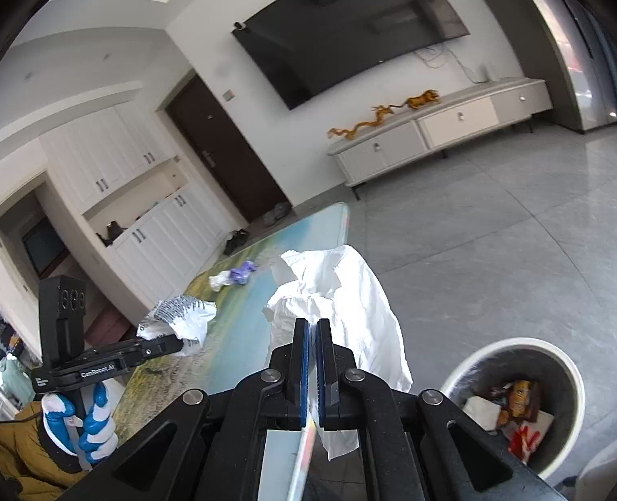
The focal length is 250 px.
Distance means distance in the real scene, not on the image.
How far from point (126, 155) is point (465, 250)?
297.1 centimetres

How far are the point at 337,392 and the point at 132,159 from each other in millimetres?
2933

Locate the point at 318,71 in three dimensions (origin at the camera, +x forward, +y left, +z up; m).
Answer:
(1.444, -0.068, 1.282)

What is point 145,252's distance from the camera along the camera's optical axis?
1973 millimetres

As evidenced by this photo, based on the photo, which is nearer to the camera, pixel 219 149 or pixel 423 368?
pixel 423 368

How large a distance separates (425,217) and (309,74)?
1.29 metres

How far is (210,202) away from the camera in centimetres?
287.7

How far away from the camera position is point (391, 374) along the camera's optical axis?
117 millimetres

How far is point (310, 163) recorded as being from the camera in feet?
6.39

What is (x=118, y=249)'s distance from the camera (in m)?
1.72

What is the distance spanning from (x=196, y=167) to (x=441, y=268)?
2.87 metres

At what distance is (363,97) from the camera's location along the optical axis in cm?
153.4

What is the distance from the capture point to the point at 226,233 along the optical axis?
9.895ft

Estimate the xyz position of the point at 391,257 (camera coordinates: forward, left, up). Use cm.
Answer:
(104.0, -35.9, -3.1)

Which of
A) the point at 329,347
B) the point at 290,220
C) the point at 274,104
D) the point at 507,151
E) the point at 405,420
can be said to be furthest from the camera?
the point at 290,220

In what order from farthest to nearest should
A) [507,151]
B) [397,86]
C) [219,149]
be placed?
[219,149]
[397,86]
[507,151]

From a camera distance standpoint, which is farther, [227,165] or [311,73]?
[227,165]

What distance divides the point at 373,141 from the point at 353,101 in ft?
1.34

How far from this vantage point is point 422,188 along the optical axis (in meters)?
1.36

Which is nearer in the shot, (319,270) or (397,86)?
(319,270)

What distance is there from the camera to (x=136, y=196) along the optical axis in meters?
2.25

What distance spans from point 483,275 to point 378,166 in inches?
43.68

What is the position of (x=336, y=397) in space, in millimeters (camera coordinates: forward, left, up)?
(69, -9, -46)
